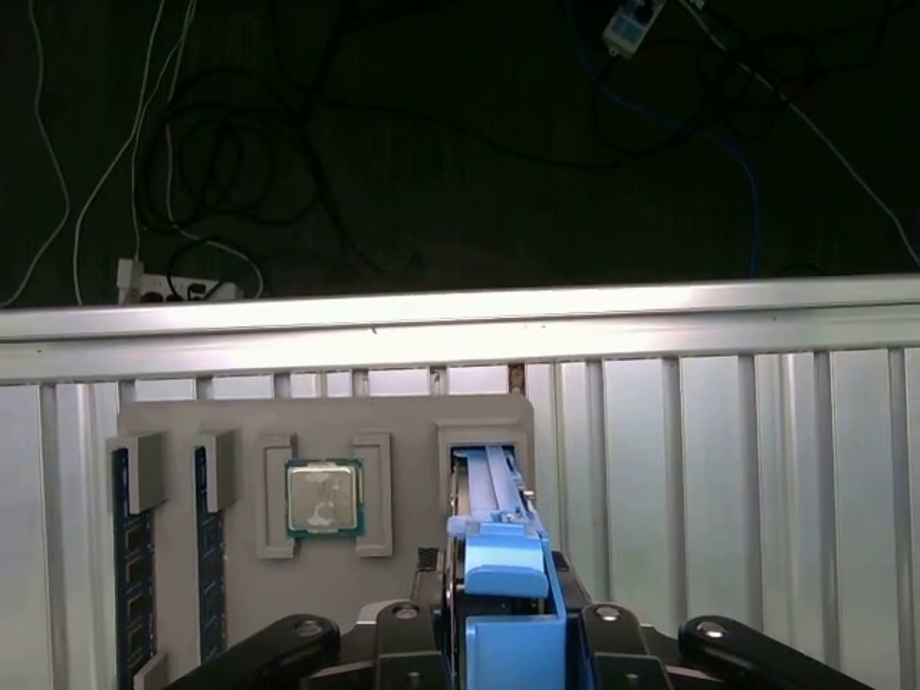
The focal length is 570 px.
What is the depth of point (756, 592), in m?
0.297
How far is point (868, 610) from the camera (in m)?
0.298
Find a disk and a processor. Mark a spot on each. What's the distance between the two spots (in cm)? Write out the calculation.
Disk: pixel (506, 577), depth: about 12.4 cm
Processor: pixel (324, 498), depth: about 27.3 cm
Offset across the image: about 7.8 cm
Depth offset = 27.3 - 12.4 = 14.9 cm
Total distance = sqrt(offset across the image^2 + depth offset^2) = sqrt(7.8^2 + 14.9^2) = 16.8 cm
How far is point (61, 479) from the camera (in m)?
0.290
